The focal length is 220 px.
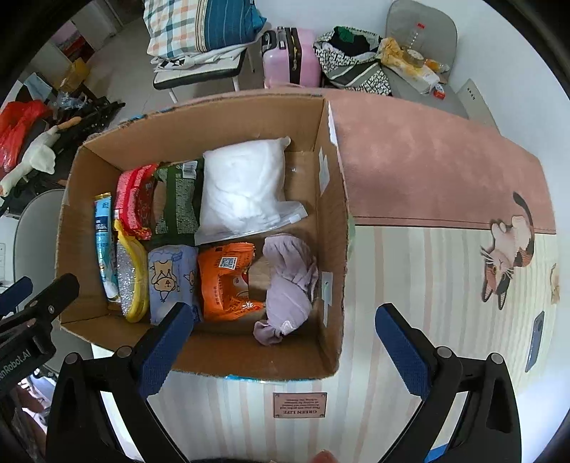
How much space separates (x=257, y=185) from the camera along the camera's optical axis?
0.22 meters

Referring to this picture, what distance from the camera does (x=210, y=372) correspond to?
146 mm

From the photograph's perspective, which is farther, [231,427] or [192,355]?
[231,427]

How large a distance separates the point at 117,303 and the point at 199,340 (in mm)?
164

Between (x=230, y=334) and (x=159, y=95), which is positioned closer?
(x=230, y=334)

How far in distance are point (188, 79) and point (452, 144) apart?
38.70 inches

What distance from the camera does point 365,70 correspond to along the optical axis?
660mm

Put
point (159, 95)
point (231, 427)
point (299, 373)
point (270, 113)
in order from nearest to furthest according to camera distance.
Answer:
1. point (299, 373)
2. point (270, 113)
3. point (231, 427)
4. point (159, 95)

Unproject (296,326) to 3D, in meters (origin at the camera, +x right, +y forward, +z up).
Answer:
(0.014, 0.214, -0.087)

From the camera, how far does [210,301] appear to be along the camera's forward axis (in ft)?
0.69

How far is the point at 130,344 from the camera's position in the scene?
0.556ft

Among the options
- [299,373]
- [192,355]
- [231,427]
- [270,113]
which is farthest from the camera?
[231,427]

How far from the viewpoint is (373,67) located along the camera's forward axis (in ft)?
2.15

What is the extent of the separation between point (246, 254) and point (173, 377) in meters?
0.23

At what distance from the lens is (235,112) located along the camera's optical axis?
0.665 ft

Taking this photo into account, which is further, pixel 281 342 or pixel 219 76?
pixel 219 76

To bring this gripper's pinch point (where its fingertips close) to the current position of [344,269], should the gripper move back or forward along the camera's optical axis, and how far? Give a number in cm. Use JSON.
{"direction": "forward", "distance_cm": 2.8}

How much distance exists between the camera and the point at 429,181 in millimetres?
278

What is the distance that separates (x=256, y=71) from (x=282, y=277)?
4.876ft

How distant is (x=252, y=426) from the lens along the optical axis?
240mm

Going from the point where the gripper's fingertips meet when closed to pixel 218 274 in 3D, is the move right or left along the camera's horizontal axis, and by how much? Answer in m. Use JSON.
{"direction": "left", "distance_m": 0.066}

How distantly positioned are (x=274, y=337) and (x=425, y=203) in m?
0.28

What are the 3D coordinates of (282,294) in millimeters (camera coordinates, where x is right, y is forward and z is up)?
(-1, 217, -53)

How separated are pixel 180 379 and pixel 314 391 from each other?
194 millimetres

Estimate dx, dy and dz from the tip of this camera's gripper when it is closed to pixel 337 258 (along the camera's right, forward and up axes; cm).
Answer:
(4.4, 4.7, 2.3)

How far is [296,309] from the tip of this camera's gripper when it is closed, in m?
0.09

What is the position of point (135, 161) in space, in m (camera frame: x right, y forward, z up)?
(-0.230, 0.268, 0.125)
